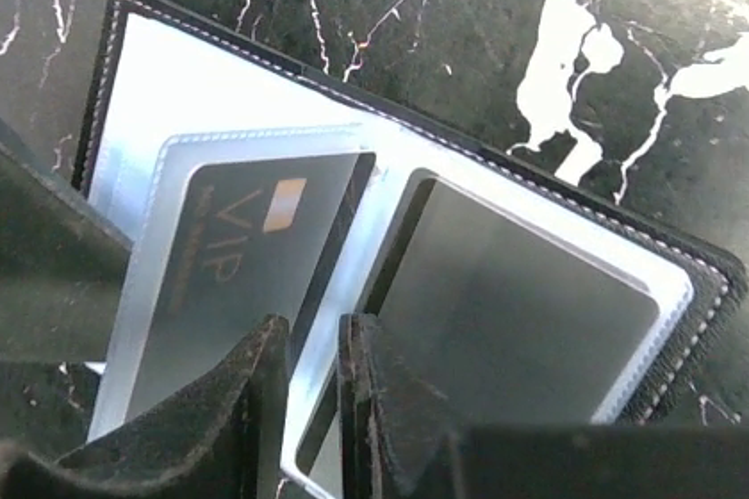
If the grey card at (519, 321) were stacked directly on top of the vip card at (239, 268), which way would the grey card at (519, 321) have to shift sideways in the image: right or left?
Left
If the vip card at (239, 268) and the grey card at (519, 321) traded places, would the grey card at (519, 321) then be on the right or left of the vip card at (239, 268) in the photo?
Left
